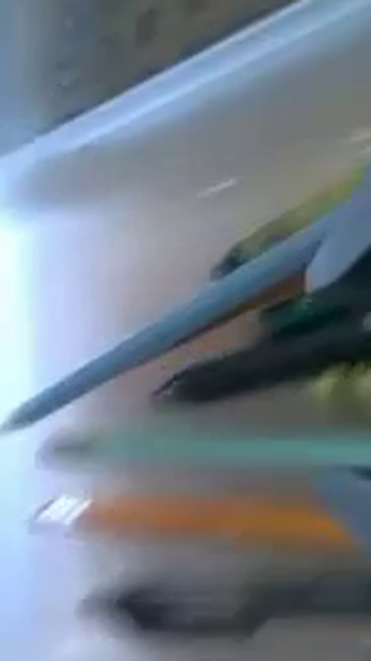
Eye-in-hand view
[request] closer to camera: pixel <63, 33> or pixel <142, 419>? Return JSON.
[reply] {"answer": "pixel <142, 419>"}
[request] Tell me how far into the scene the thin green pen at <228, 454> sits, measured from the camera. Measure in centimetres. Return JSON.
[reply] {"answer_cm": 19.2}
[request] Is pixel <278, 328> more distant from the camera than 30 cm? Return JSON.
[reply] {"answer": false}
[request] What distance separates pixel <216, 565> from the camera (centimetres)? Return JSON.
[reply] {"answer_cm": 19.1}
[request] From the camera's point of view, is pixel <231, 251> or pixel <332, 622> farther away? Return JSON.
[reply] {"answer": "pixel <231, 251>"}
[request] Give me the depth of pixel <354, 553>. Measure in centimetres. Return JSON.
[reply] {"answer_cm": 16.6}
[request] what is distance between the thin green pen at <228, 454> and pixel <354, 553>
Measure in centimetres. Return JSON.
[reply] {"answer_cm": 4.1}
